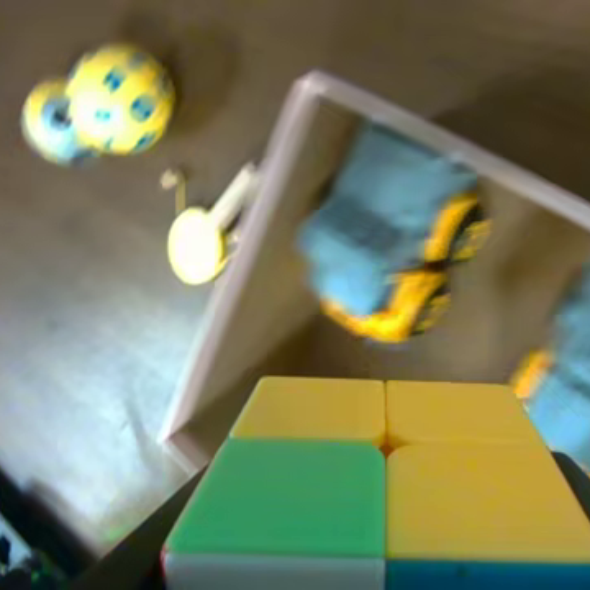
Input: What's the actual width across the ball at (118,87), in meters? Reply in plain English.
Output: The width across the ball at (118,87) works out to 0.06 m.
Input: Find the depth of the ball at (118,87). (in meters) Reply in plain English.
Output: The estimated depth of the ball at (118,87) from the camera is 0.34 m.
